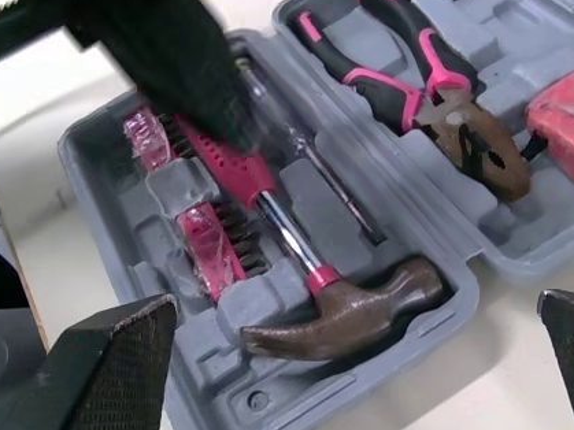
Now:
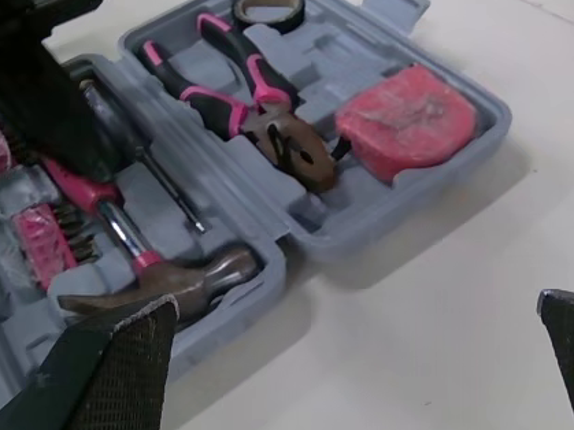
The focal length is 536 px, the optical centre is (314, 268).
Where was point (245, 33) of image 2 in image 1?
[414, 1]
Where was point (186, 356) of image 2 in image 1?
[370, 390]
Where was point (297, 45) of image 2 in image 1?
[473, 15]
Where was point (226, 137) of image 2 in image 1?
[400, 131]
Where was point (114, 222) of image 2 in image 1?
[283, 228]
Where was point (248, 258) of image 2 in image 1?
[431, 277]
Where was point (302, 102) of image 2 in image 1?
[482, 86]
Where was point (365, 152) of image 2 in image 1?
[567, 155]
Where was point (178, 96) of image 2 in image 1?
[342, 79]
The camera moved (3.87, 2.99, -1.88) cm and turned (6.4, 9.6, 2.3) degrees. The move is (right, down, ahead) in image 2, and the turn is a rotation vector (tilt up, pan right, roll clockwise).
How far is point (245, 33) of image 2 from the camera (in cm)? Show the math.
Same point in image 1: (414, 1)
Lens distortion: small
Without the rotation = (414, 1) rotated by (-6.4, -9.6, -2.3) degrees = (312, 74)
Parallax in x = 312 − 245 = 67 px
Pixels from centre = 312 − 314 = -2 px
Depth = (focal length × move right − pixels from centre × move ahead) ÷ parallax = (536 × 3.87 − (-2) × (-1.88)) ÷ 67 = (2074.32 − 3.76) ÷ 67 = 2070.56 ÷ 67 = 30.9 cm
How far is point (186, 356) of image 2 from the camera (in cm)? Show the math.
Same point in image 1: (370, 390)
Lens distortion: small
Without the rotation = (370, 390) rotated by (-6.4, -9.6, -2.3) degrees = (286, 454)
Parallax in x = 286 − 186 = 100 px
Pixels from centre = 286 − 314 = -28 px
Depth = (focal length × move right − pixels from centre × move ahead) ÷ parallax = (536 × 3.87 − (-28) × (-1.88)) ÷ 100 = (2074.32 − 52.64) ÷ 100 = 2021.68 ÷ 100 = 20.2 cm
